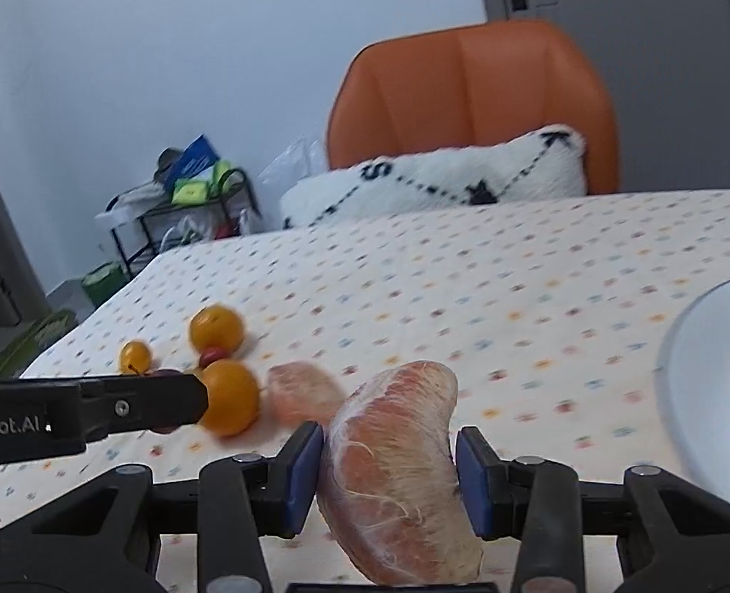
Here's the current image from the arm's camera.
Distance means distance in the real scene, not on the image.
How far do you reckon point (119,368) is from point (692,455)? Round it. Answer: 36 cm or so.
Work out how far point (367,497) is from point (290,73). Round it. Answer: That's roughly 195 cm.
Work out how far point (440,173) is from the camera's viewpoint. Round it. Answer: About 80 cm from the camera.
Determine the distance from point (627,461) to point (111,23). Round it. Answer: It's about 240 cm.
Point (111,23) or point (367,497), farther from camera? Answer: Point (111,23) is further.
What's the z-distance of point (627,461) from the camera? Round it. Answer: 21 cm from the camera.
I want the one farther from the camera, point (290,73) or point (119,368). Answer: Point (290,73) is the more distant one.
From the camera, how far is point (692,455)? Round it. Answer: Roughly 16 cm from the viewpoint.
